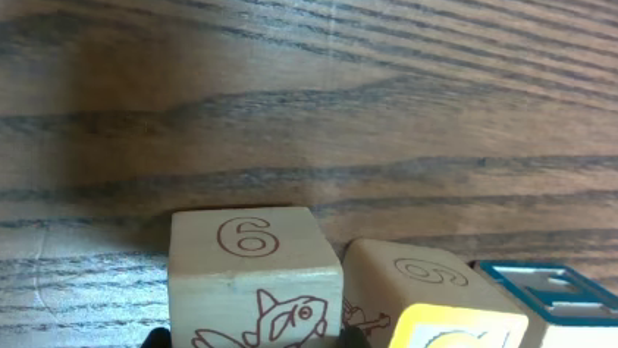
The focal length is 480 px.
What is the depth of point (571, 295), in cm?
11.4
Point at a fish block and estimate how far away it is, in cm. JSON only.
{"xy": [589, 345], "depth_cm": 10.3}
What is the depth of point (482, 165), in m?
0.118
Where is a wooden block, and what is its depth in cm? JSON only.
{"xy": [439, 319], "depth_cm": 9.2}
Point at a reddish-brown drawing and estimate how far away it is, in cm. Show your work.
Position in the image: (295, 316)
Opposite edges: (194, 347), (325, 324)
Span in pixels = √((325 - 194)² + (347 - 324)²) = 133 px
Physical span ≈ 2.4 cm
Depth = focal length · physical span / span in pixels = 480 · 2.4 / 133 = 8.7 cm
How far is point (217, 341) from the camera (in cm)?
8.6
